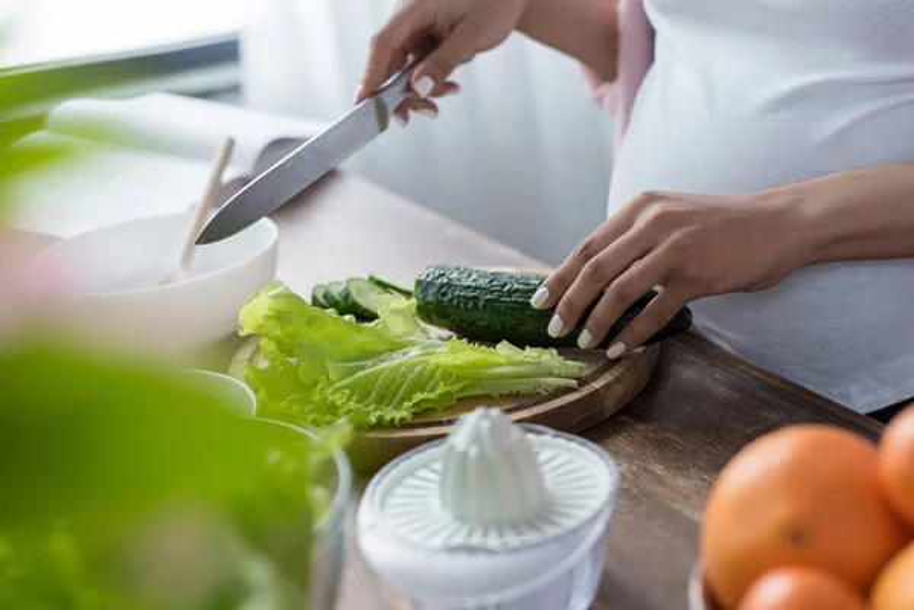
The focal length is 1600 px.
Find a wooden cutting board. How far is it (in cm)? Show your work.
Pixel: (523, 409)
Edges: (349, 452), (651, 372)
Size in pixels = sqrt((651 - 349)^2 + (452 - 372)^2) = 312 px
True size: about 20.2 cm
Distance = focal length * true size / size in pixels = 1600 * 20.2 / 312 = 103.6 cm
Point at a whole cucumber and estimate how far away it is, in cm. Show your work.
Pixel: (509, 308)
Edges: (415, 293), (686, 330)
Size in pixels = sqrt((686 - 415)^2 + (330 - 293)^2) = 274 px
True size: about 19.2 cm
Distance = focal length * true size / size in pixels = 1600 * 19.2 / 274 = 112.1 cm
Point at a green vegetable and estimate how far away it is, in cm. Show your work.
Pixel: (377, 363)
Edges: (246, 366), (575, 378)
Size in pixels = sqrt((575 - 246)^2 + (378 - 366)^2) = 329 px
True size: about 21.8 cm
Distance = focal length * true size / size in pixels = 1600 * 21.8 / 329 = 106.0 cm
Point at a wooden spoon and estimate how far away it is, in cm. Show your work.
Pixel: (201, 214)
Edges: (172, 282), (230, 138)
Size in pixels = sqrt((230 - 172)^2 + (282 - 138)^2) = 155 px
True size: about 11.8 cm
Distance = focal length * true size / size in pixels = 1600 * 11.8 / 155 = 121.8 cm
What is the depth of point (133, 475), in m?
0.503
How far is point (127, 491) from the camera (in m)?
0.505
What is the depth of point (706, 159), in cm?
117.7
